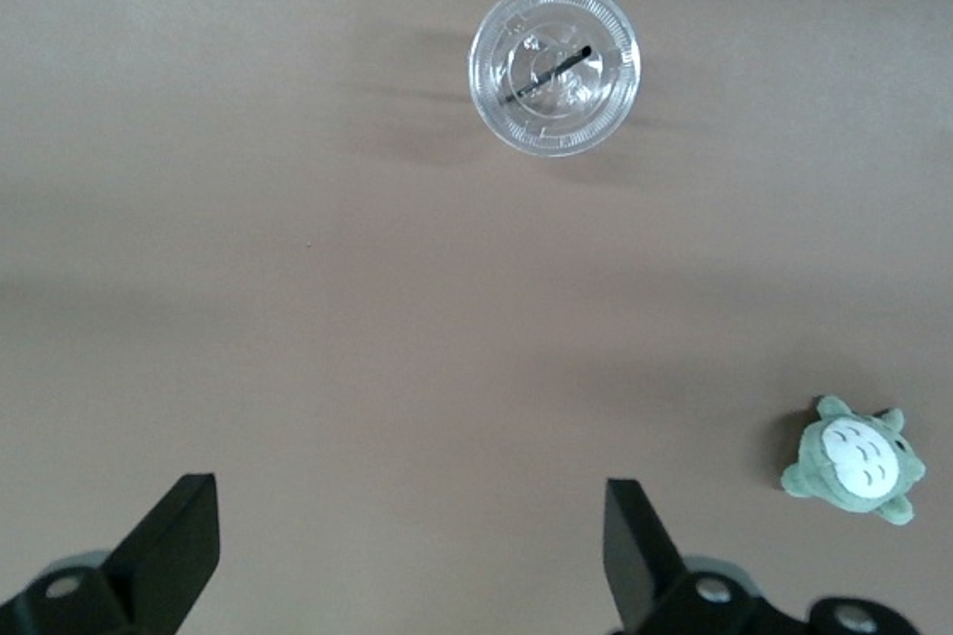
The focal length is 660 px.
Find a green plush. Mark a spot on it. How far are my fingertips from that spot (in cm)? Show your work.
Where the fingertips would meet: at (418, 494), depth ≈ 16.4 cm
Green plush: at (853, 462), depth ≈ 51.1 cm
Forward = object depth − fingertip depth = 51.1 − 16.4 = 34.7 cm
Right of the fingertips ≈ 31.7 cm
Down from the fingertips ≈ 10.3 cm
Straight-line distance = √(forward² + right² + down²) = √(34.7² + 31.7² + 10.3²) = 48.1 cm
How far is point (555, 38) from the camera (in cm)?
37.0
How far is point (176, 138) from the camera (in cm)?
52.5
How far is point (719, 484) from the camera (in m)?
0.587
